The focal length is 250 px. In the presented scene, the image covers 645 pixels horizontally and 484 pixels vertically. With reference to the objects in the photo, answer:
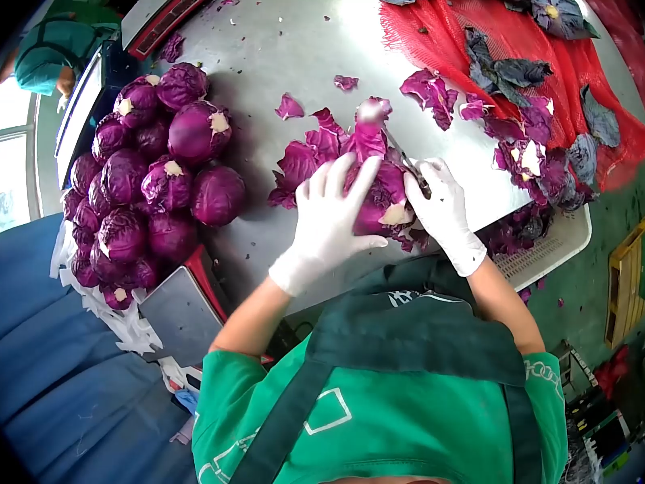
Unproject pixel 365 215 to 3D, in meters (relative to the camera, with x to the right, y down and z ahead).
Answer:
(0.058, -0.036, 0.330)

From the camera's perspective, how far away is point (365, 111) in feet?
1.249

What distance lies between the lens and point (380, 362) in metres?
0.194

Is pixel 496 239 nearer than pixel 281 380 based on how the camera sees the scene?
No

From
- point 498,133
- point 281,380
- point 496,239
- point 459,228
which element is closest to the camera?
point 281,380

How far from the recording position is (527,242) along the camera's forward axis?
0.673 m

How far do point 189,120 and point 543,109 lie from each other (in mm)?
646

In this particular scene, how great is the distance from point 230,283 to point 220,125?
13.53 inches

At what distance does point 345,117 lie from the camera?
0.403m

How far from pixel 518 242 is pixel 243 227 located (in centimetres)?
89.4

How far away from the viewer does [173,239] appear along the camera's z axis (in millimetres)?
425

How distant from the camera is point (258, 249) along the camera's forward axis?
50.3 centimetres

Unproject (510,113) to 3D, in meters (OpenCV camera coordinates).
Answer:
(0.333, -0.234, 0.304)

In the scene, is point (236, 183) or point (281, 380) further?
point (236, 183)

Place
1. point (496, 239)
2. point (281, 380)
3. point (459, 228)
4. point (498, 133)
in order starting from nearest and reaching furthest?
point (281, 380), point (459, 228), point (498, 133), point (496, 239)

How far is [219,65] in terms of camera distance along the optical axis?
40.4 centimetres

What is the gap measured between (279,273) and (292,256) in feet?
0.082

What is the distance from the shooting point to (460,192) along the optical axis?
28.1 cm

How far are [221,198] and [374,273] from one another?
11.77 inches

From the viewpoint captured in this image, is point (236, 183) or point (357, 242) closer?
point (357, 242)

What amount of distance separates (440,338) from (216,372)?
0.248m

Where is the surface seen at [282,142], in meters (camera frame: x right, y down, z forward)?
(-0.077, -0.185, 0.435)

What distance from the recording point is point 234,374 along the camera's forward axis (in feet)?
0.802
